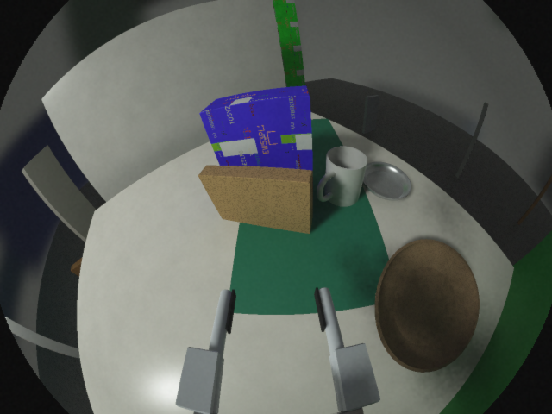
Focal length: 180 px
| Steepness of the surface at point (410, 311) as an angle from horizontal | 0 deg |
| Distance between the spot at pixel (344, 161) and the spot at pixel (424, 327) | 32 centimetres |
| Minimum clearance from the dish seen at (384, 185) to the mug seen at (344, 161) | 1 centimetre |
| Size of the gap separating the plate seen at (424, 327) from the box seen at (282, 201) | 13 centimetres |
